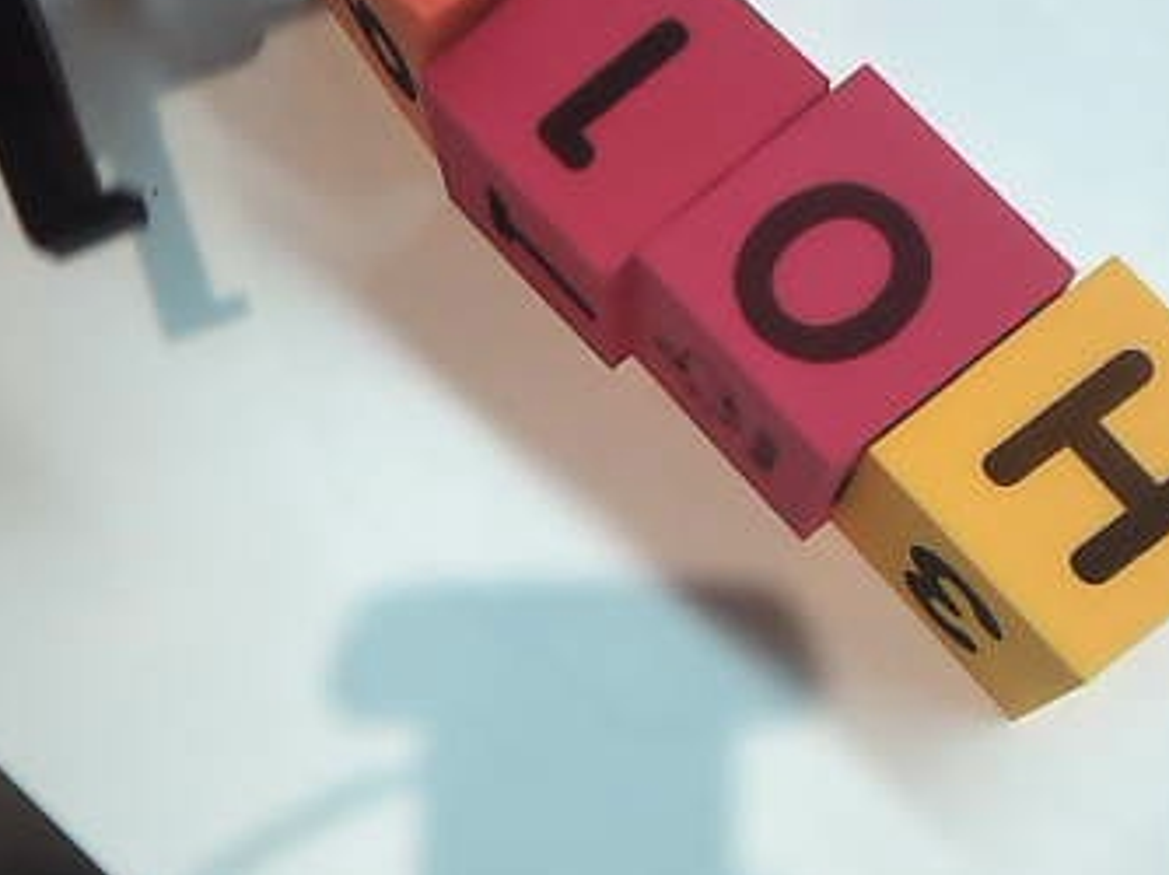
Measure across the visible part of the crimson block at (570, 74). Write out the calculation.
Actual span ≈ 4.9 cm
Edge pixels: (501, 5), (694, 198)
Span in the image = sqrt((694 - 501)^2 + (198 - 5)^2) = 273 px
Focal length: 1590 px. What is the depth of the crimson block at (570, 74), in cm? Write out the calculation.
Distance from the camera = focal length * actual span / span in the image = 1590 * 4.9 / 273 = 28.5 cm
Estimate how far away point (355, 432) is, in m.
0.320
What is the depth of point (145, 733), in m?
0.315
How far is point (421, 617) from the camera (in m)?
0.312
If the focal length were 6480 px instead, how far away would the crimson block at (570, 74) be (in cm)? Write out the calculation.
Distance from the camera = focal length * actual span / span in the image = 6480 * 4.9 / 273 = 116.3 cm
